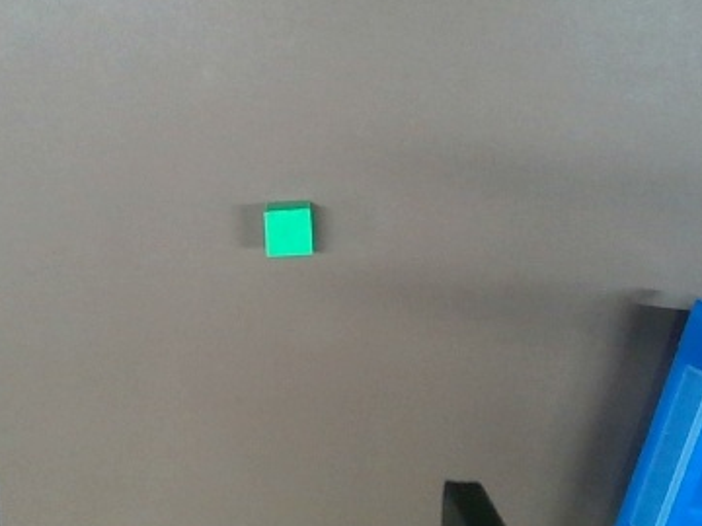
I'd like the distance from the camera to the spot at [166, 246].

59.9 centimeters

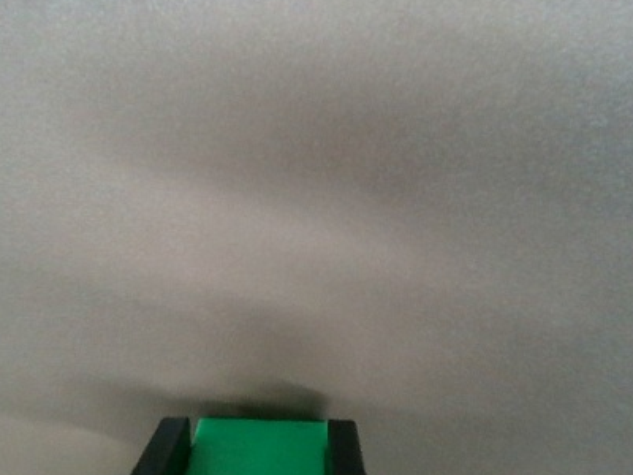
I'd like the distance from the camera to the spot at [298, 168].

13.5 centimeters

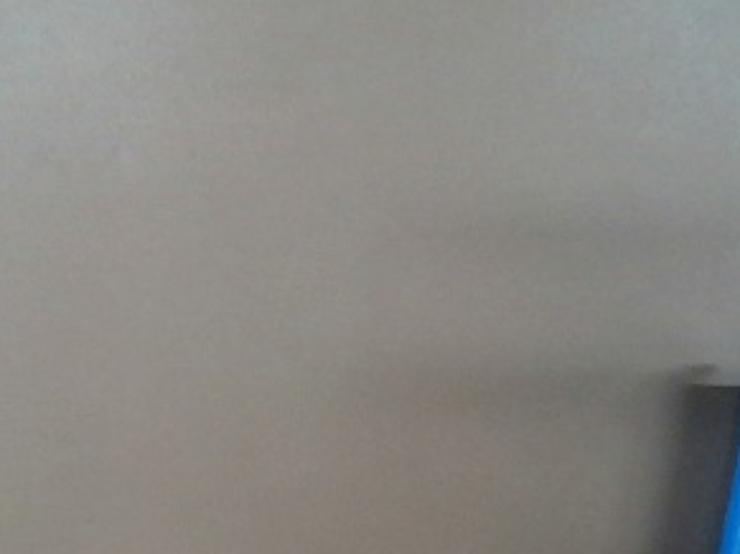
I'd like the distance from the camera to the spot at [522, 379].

65.0 centimeters

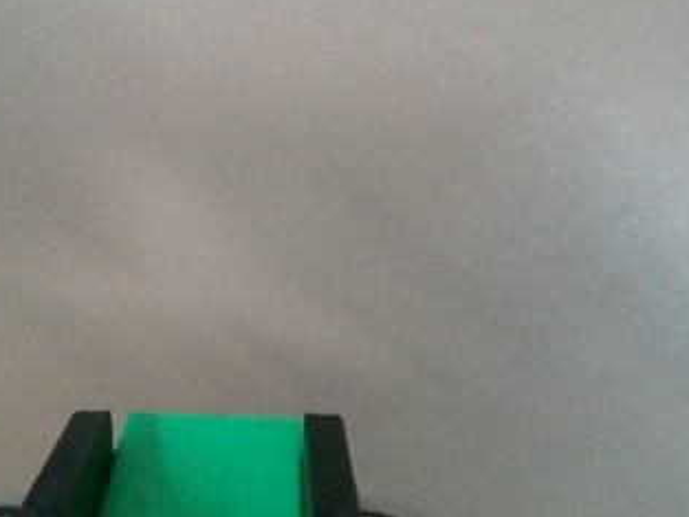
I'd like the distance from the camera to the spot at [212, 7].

23.3 centimeters

